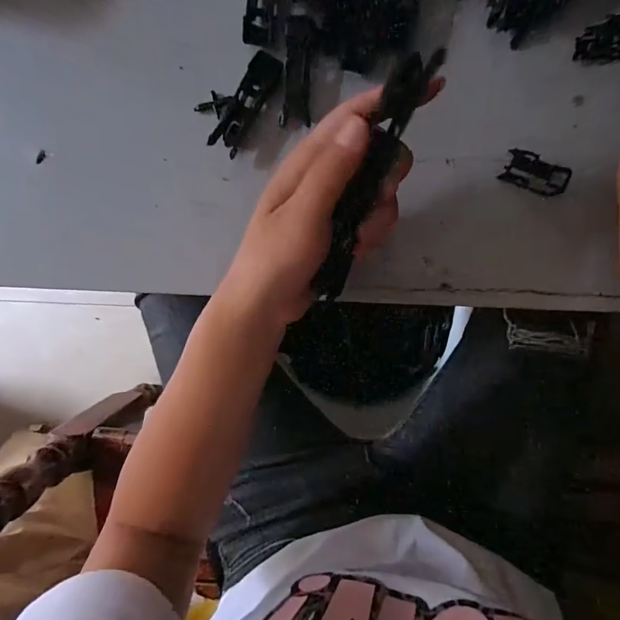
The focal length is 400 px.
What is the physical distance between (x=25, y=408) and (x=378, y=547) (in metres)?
1.124

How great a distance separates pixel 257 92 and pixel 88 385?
42.96 inches

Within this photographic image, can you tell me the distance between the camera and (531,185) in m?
0.257

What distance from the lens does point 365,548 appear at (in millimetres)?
321

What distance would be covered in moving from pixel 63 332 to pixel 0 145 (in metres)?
0.862

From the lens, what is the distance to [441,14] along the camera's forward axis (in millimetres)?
253

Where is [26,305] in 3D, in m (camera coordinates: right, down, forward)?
(-0.712, -0.012, 1.010)

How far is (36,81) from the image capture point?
1.065 ft

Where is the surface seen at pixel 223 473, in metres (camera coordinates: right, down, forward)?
(-0.049, 0.093, 0.229)

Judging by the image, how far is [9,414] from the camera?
104.7cm

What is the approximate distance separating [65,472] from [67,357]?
1.999 ft

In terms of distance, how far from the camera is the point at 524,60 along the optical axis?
0.259m

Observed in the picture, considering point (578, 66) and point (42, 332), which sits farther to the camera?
point (42, 332)

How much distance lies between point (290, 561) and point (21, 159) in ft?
1.289

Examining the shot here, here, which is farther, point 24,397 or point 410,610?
point 24,397

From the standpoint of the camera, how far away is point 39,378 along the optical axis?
104.9 cm

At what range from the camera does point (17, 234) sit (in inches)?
13.29

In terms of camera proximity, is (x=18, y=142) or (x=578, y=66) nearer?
(x=578, y=66)

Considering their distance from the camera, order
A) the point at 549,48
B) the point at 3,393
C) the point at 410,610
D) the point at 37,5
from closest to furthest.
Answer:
the point at 410,610 < the point at 549,48 < the point at 37,5 < the point at 3,393

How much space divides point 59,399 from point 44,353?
14.9 cm

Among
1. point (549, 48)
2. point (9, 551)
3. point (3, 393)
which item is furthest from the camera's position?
point (3, 393)

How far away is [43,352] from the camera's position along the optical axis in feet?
3.433

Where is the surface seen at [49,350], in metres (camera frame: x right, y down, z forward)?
(-0.679, 0.105, 1.049)
